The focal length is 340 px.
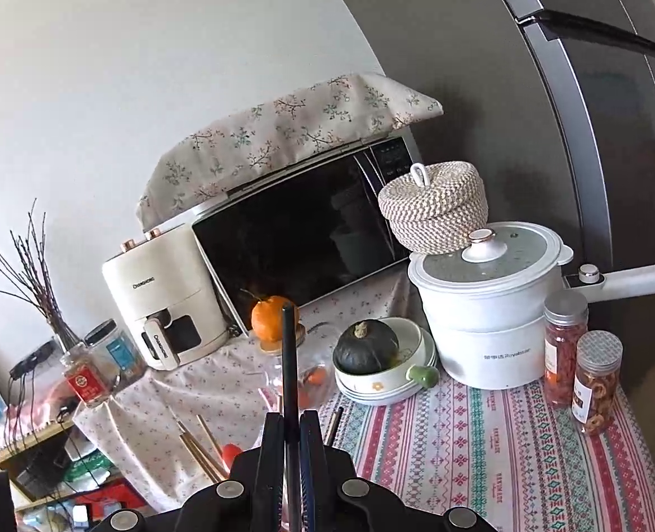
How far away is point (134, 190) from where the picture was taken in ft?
2.730

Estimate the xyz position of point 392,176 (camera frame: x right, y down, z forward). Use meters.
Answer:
(0.125, -0.175, 0.648)

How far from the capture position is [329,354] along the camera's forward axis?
23.11 inches

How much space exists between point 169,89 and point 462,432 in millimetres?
1016

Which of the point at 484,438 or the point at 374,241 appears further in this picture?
the point at 374,241

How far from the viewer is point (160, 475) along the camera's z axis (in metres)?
0.639

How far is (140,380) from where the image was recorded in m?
0.681

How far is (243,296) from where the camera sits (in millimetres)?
638

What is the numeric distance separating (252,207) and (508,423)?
53.4cm

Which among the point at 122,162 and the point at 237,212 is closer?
the point at 237,212

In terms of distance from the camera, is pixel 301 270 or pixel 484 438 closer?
pixel 484 438

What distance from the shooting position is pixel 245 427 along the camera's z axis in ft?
2.413

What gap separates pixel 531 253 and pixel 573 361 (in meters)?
0.145

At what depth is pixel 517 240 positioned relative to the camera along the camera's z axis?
0.446 m

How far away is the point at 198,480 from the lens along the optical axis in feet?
2.089

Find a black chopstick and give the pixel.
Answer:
(290,366)

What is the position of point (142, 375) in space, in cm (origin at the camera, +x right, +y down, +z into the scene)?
(-44.2, 24.7, 70.5)

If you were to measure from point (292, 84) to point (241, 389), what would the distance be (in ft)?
2.643
